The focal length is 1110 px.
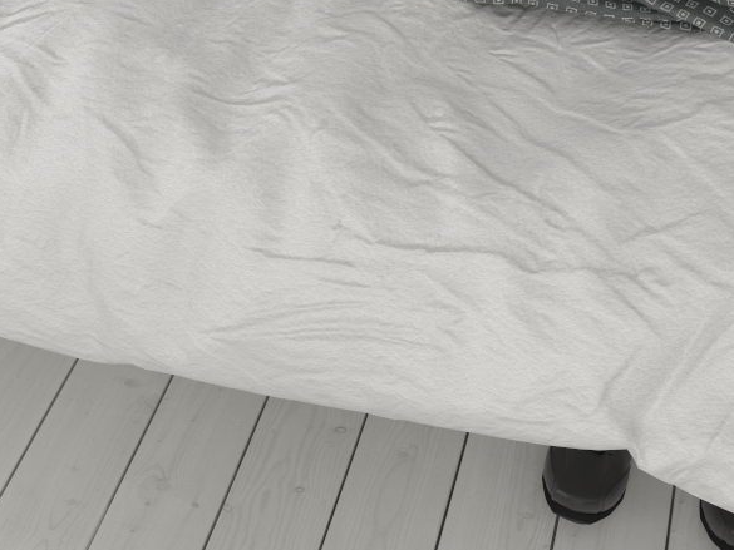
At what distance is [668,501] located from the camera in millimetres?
1465

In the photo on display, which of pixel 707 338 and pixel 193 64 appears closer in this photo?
pixel 707 338

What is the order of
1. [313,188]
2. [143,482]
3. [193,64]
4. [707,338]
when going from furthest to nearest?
1. [143,482]
2. [193,64]
3. [313,188]
4. [707,338]

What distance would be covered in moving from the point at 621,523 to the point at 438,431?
0.28m

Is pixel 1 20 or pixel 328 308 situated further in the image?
pixel 1 20

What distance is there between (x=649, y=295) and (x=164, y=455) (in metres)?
0.76

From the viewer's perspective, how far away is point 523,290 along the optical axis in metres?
1.10

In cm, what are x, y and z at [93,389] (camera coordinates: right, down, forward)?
(-39, 16, 162)

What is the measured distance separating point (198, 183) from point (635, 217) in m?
0.46

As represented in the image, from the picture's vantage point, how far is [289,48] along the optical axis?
50.3 inches

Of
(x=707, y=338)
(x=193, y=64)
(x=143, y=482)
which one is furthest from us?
(x=143, y=482)

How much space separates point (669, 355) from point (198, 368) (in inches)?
19.9

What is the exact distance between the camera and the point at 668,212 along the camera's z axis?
43.8 inches

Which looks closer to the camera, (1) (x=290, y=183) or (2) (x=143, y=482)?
(1) (x=290, y=183)

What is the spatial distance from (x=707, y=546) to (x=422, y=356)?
0.55m

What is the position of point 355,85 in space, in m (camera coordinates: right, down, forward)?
(-0.01, -0.21, 1.22)

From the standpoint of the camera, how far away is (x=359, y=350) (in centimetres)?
115

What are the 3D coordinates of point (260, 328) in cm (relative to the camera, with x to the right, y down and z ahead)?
(-11, 6, 118)

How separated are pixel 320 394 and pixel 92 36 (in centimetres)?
48

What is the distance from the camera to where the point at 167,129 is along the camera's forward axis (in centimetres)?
122

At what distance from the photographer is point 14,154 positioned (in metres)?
1.24

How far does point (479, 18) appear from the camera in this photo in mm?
1313

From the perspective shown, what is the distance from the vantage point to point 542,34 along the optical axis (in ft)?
4.25
